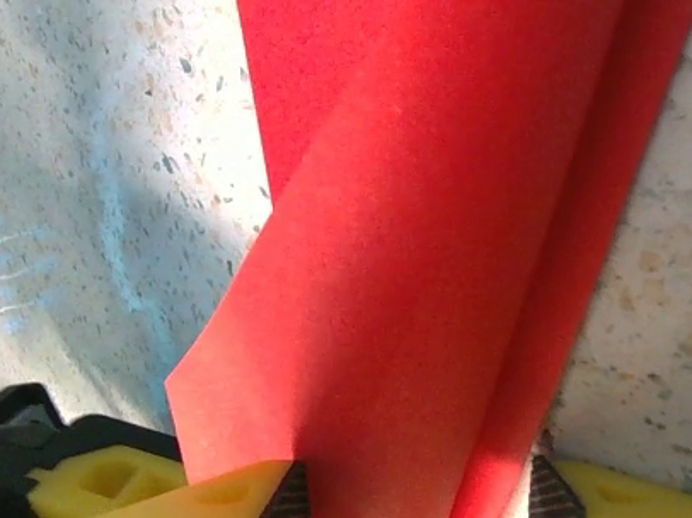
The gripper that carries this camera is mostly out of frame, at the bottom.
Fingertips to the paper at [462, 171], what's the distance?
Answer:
The gap is 0.047 metres.
